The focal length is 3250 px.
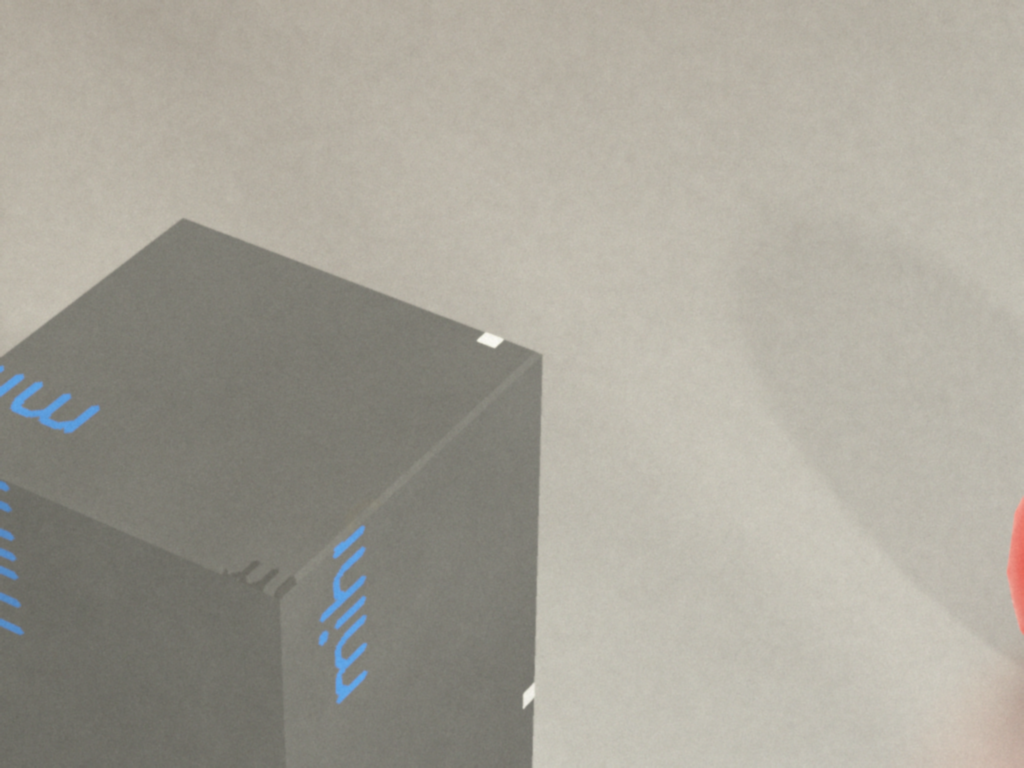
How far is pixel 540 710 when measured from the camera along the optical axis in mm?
724

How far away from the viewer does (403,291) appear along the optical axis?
855 mm

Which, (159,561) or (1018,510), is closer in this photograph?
(159,561)

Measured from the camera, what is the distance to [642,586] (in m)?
0.759

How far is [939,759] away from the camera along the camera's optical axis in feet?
2.339

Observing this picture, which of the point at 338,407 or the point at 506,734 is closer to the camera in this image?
the point at 338,407

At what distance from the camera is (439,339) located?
0.500 m

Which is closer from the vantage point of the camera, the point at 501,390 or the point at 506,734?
the point at 501,390

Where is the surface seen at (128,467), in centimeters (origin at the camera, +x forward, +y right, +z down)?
(47.3, -5.6, 1.2)

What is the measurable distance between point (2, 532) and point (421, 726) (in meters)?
0.074

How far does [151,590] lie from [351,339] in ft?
0.186

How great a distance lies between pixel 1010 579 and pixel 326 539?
0.949 ft

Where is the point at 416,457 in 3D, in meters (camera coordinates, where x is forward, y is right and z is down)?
(0.476, -0.014, 0.011)

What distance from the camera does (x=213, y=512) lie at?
18.31 inches

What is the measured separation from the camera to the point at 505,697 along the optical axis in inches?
20.87

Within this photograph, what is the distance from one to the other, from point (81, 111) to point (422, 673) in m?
0.455

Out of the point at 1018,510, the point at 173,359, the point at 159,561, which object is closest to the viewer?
the point at 159,561

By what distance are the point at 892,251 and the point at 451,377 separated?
0.398 m

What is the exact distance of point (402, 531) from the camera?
477mm

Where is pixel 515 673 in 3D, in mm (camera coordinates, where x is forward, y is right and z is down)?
(530, 1, 47)

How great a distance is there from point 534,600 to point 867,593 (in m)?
0.245

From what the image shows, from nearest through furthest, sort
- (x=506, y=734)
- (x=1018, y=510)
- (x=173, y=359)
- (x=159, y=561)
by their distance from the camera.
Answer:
(x=159, y=561), (x=173, y=359), (x=506, y=734), (x=1018, y=510)

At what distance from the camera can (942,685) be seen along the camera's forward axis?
733 millimetres
